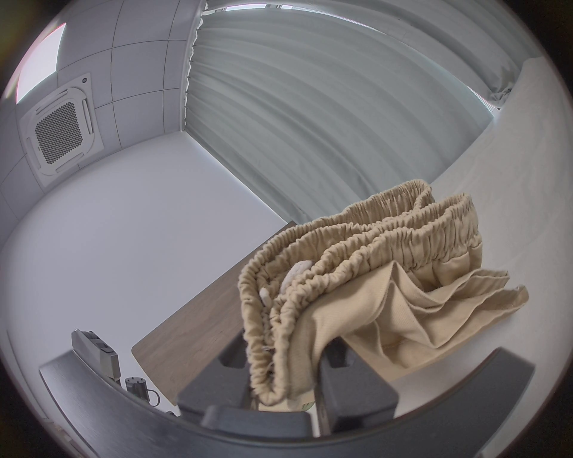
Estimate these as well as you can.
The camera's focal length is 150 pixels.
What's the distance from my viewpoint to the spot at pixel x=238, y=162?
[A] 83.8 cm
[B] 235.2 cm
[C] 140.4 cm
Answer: C
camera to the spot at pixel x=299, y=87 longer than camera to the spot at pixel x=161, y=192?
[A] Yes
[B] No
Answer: B
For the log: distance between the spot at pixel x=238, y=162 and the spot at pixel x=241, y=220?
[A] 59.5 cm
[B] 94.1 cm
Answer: A
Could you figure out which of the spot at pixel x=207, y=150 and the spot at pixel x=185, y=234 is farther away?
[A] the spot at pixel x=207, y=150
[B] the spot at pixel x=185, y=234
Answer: A
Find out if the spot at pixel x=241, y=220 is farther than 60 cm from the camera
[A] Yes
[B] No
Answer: A
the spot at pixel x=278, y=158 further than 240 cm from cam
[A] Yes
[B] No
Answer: B
